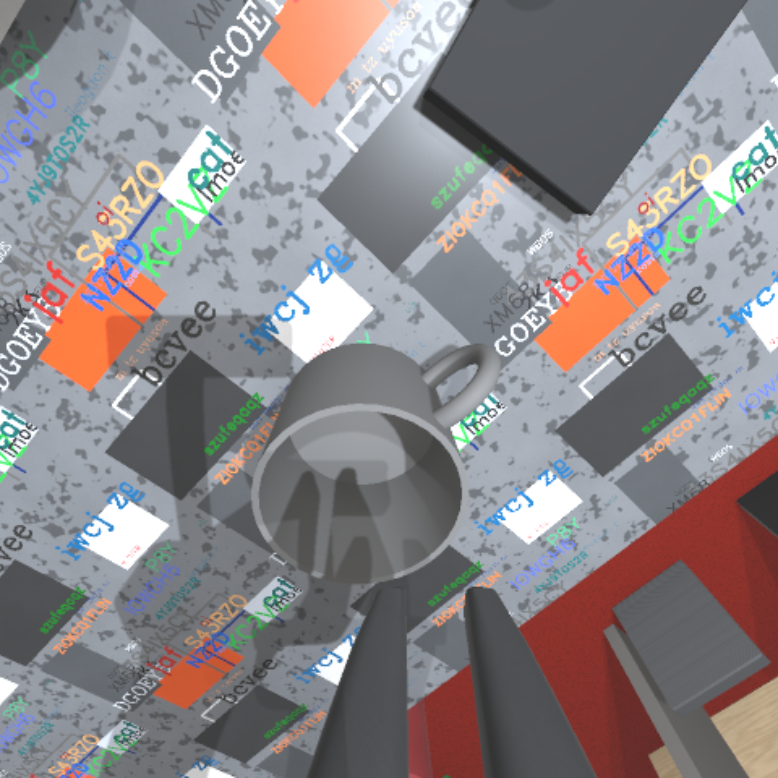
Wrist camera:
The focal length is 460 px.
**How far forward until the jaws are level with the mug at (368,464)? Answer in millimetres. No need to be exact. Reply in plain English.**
About 136 millimetres along the axis.

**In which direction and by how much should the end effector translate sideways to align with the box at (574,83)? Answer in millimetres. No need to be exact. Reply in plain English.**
It comes to 64 millimetres right.

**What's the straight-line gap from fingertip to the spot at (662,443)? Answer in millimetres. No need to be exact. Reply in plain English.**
229 millimetres from the fingertips.

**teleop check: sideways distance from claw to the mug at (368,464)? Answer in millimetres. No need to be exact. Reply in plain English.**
28 millimetres left, roughly.

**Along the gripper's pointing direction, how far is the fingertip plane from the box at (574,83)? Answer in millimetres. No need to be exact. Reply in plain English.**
Around 156 millimetres forward.

